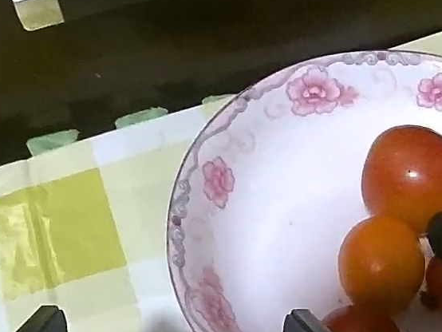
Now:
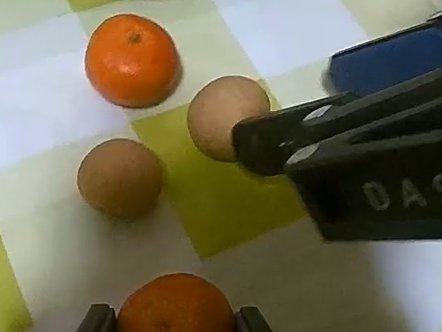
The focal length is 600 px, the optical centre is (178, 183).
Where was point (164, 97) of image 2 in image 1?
out of view
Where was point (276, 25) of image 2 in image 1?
out of view
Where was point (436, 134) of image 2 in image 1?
on the gripper
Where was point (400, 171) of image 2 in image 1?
on the gripper
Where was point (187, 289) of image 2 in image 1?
out of view
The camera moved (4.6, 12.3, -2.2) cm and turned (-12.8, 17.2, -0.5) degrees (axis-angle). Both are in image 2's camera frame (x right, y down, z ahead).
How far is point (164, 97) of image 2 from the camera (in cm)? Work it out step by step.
In image 1: out of view, so can't triangulate
Depth: about 21.8 cm
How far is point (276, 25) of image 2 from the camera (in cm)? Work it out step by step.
In image 1: out of view, so can't triangulate
Depth: about 24.1 cm
